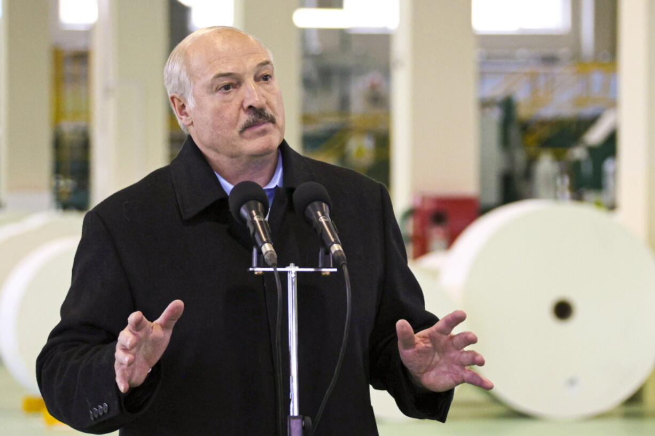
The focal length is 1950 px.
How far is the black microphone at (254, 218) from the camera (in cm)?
405.7
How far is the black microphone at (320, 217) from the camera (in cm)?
414.8
